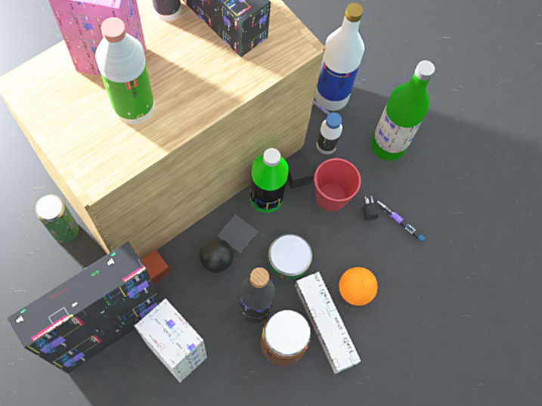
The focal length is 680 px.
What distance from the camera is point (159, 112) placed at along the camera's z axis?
106.2 cm

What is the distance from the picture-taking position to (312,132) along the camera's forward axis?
4.816ft

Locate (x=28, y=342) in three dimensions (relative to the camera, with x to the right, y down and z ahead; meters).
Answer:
(-0.355, 0.203, 0.993)

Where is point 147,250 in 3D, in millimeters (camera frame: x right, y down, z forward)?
(-240, 93, 1324)

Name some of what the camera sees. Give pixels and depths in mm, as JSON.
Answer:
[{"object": "jar", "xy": [285, 337], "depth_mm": 1191}, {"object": "bottle", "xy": [403, 115], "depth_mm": 1278}, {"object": "charger", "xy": [370, 210], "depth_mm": 1374}, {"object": "box", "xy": [326, 323], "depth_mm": 1278}]

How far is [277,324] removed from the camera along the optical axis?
3.930ft

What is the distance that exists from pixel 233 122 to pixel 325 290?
0.391m

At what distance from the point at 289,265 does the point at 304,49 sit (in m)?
0.424

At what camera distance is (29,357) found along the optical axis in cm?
126.4

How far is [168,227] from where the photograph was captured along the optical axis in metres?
1.298

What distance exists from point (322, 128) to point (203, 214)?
11.65 inches

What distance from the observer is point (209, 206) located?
1.354 m

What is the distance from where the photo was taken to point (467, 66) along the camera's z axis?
61.04 inches

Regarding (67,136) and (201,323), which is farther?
(201,323)

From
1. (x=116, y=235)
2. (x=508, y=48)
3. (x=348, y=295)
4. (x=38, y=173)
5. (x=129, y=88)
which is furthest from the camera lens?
(x=508, y=48)

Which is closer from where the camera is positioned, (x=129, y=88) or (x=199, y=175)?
(x=129, y=88)

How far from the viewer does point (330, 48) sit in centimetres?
131.4

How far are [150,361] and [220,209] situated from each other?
12.96 inches
